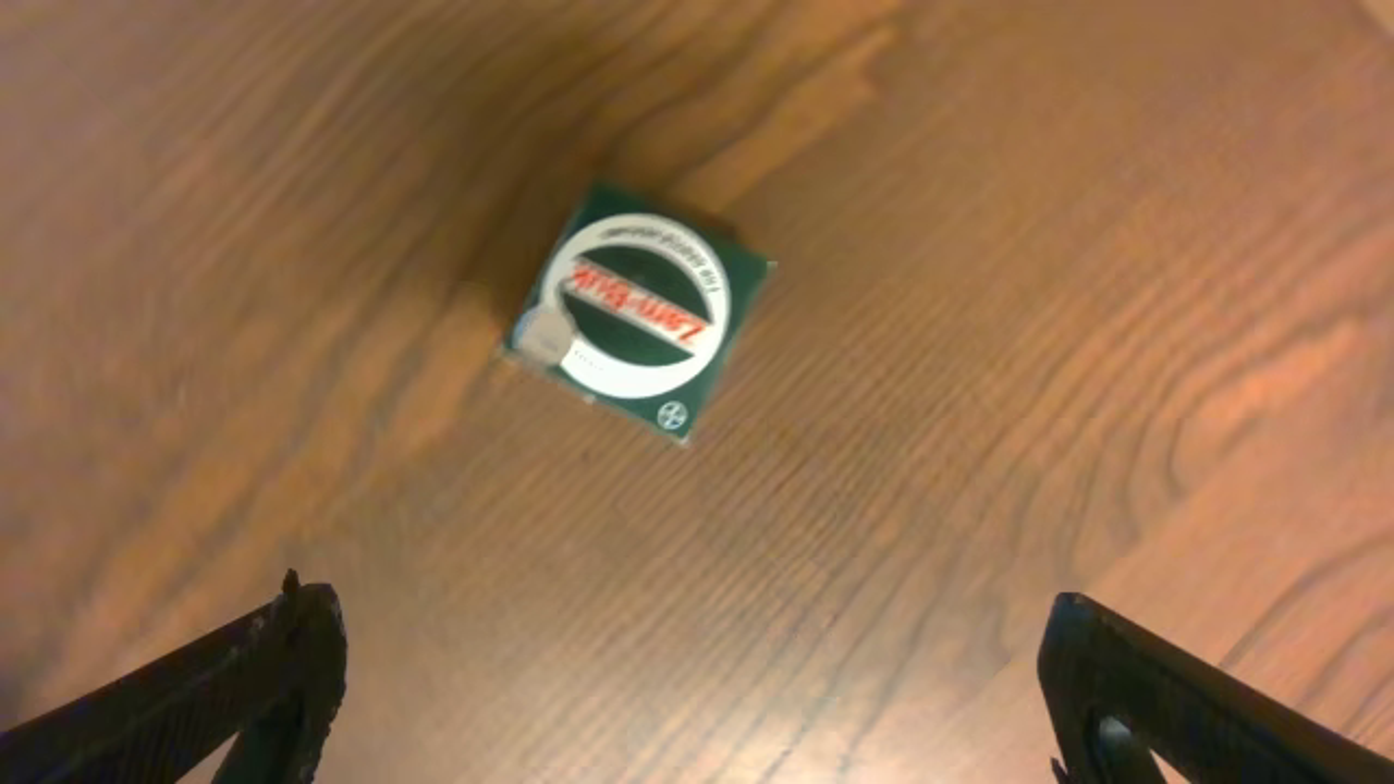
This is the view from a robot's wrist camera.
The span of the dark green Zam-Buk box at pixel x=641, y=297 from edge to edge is 6 cm.
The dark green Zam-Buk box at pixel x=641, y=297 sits 21 cm from the camera.
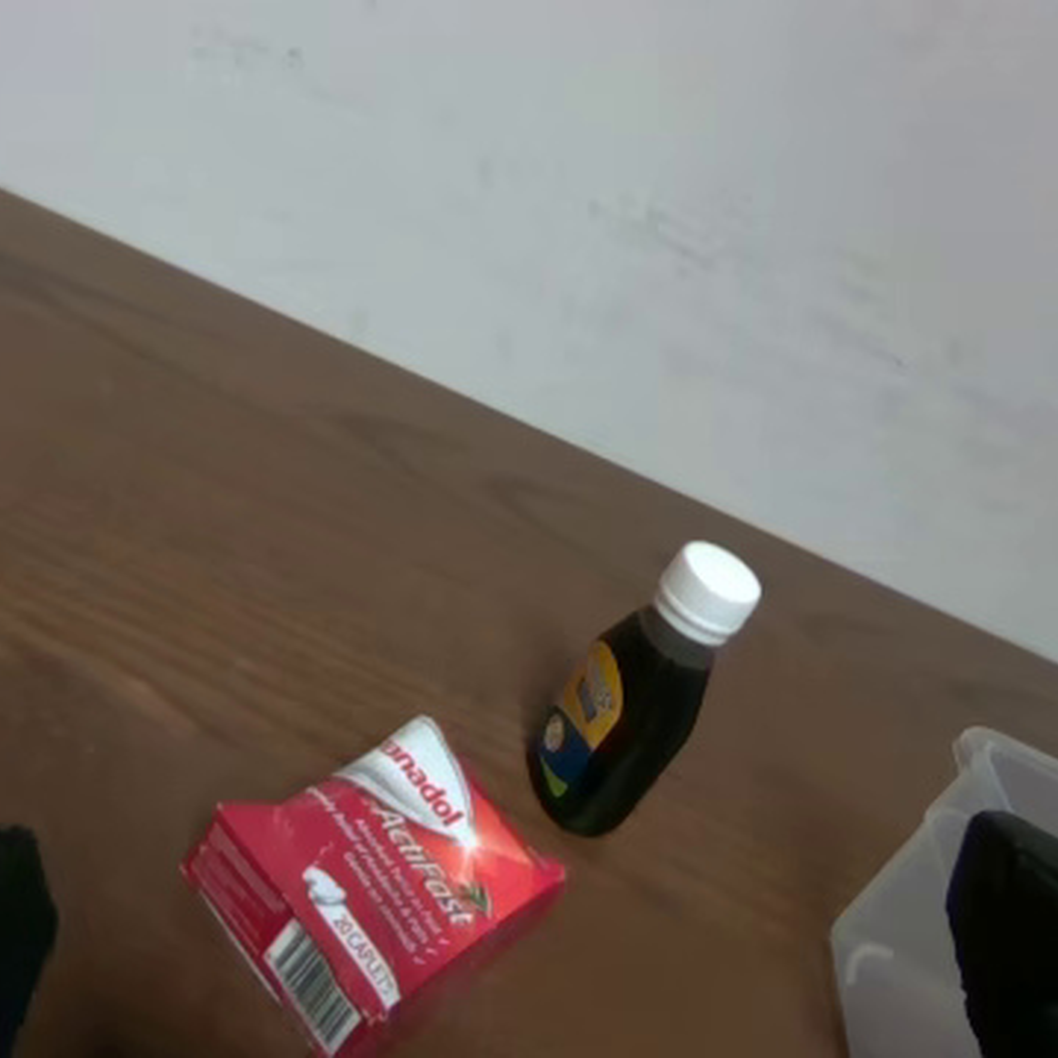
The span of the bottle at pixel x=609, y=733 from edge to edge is 4 cm.
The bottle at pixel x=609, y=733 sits 33 cm from the camera.
